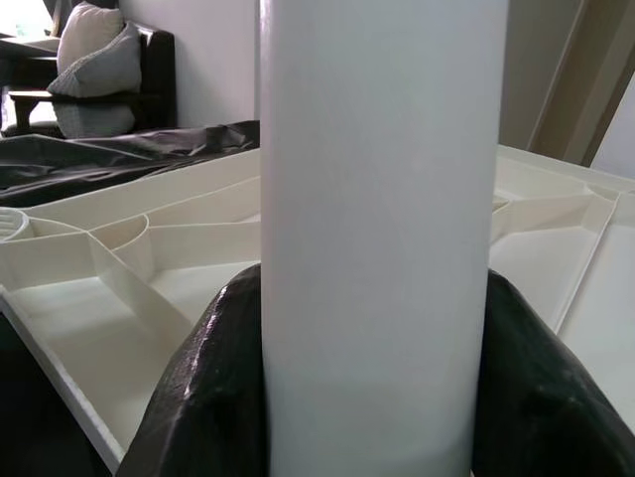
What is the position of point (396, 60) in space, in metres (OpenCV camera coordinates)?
(0.011, -0.024, 0.055)

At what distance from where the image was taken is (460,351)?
6.0 centimetres

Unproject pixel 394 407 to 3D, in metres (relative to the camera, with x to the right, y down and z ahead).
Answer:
(0.011, 0.026, 0.058)

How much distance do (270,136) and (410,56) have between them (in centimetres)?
2.3

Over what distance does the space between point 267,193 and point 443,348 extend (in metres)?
0.036

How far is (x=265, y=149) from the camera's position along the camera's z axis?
64 mm

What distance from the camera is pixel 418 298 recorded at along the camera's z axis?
5.7 cm

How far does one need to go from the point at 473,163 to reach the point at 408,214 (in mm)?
13

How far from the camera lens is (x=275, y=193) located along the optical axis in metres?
0.062

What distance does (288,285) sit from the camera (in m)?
0.059

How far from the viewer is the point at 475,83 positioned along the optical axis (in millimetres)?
57

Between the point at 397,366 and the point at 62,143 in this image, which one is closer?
the point at 397,366

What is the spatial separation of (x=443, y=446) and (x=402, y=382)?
0.044 feet

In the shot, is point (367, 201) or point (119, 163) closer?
point (367, 201)

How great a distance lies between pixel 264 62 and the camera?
6.4cm

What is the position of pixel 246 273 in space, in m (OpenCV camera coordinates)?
(-0.014, 0.008, 0.076)

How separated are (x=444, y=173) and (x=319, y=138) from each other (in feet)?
0.061

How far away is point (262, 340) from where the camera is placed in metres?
0.065

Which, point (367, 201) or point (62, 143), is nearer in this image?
point (367, 201)

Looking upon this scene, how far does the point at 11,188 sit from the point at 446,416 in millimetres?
383

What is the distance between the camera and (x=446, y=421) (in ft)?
0.198
